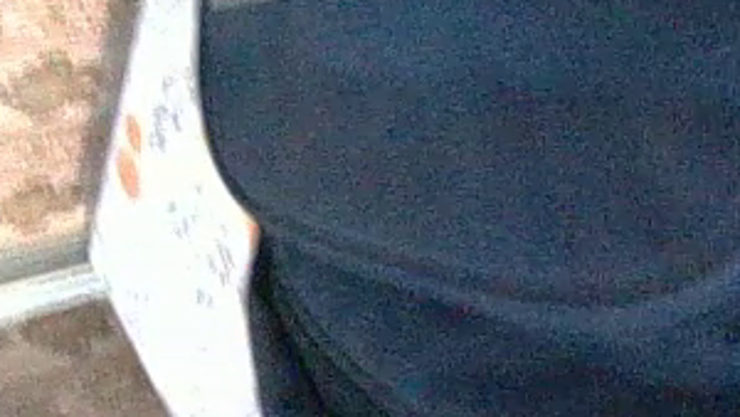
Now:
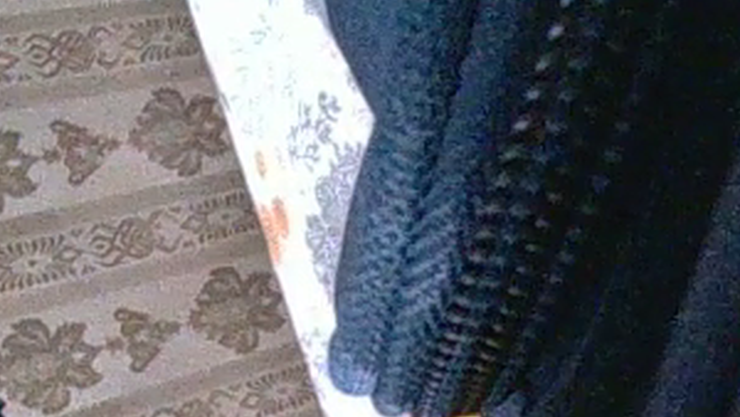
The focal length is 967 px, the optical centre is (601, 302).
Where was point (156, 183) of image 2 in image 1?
out of view
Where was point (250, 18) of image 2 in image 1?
[195, 339]
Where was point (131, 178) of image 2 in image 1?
out of view
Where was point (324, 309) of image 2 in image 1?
out of view
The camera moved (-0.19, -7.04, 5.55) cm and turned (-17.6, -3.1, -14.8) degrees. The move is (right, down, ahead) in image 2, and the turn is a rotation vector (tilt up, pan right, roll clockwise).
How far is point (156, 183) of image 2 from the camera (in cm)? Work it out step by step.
Match in image 1: out of view, so can't triangulate
Estimated depth ≈ 71.8 cm
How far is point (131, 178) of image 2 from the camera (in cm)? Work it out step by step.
Match in image 1: out of view, so can't triangulate
Estimated depth ≈ 70.9 cm
